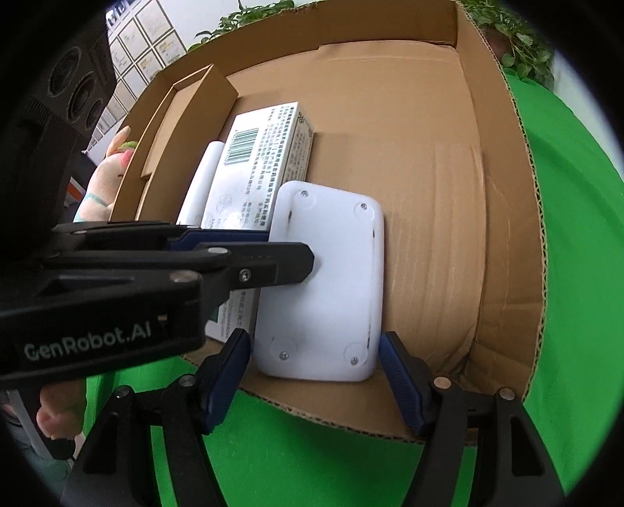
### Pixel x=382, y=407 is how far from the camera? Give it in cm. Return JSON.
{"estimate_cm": 9.0}

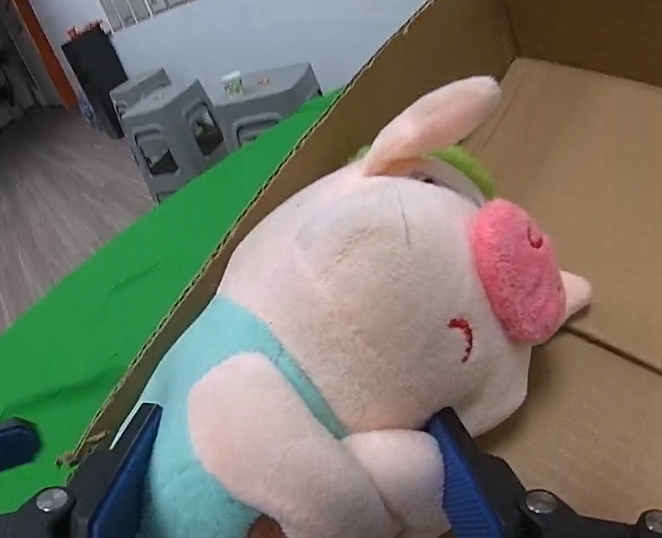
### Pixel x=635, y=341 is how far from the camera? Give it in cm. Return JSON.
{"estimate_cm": 14.1}

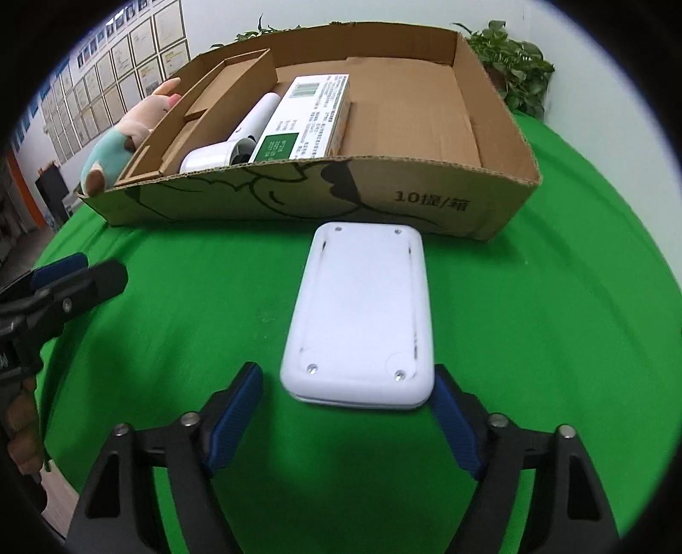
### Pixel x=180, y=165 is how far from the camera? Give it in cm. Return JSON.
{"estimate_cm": 15.4}

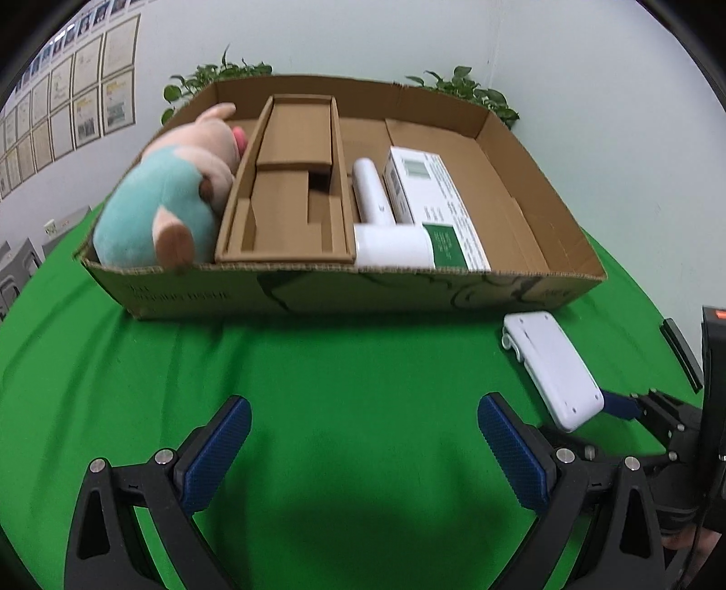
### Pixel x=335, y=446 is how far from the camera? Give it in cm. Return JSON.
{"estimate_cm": 15.6}

